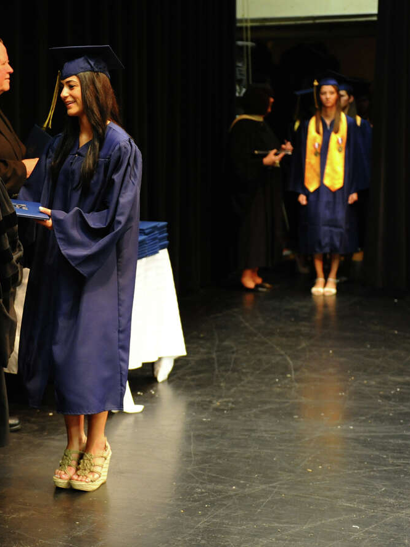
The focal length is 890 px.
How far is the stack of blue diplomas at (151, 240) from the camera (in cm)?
457.0
